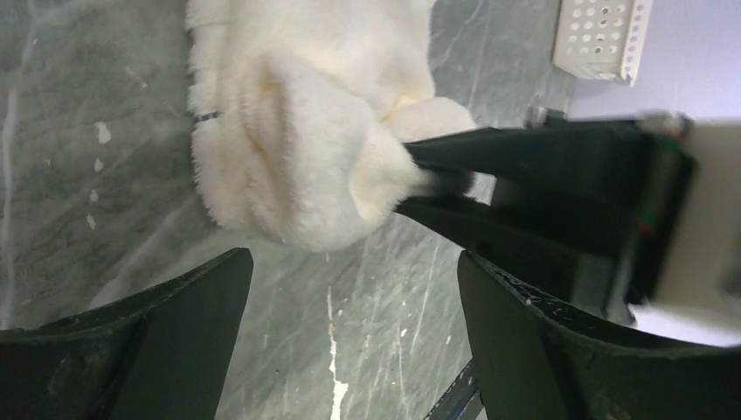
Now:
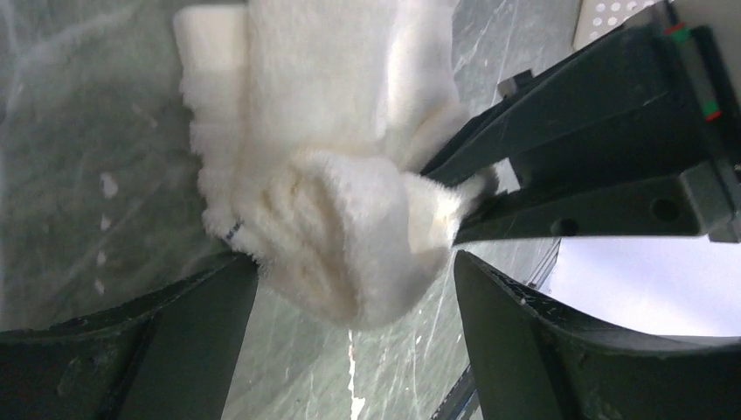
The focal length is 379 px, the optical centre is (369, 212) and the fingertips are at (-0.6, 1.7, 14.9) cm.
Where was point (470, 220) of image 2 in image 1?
[421, 199]
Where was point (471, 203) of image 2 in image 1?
[433, 188]
